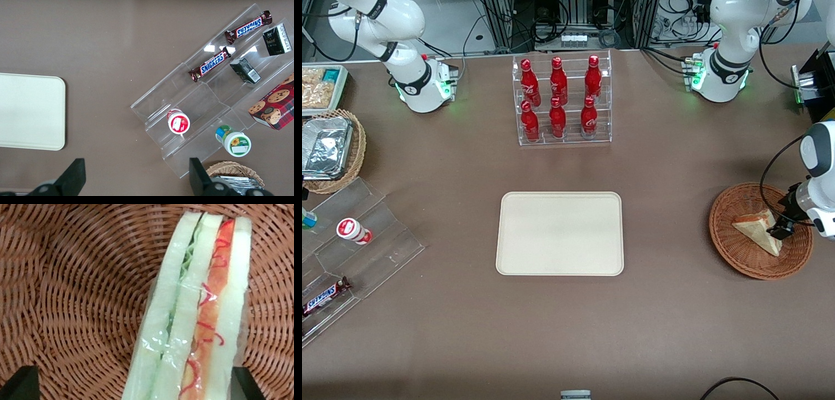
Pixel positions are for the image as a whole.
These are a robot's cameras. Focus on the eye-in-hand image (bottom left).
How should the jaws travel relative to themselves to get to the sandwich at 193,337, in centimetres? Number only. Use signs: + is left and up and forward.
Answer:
[-2.8, 1.5, 0.6]
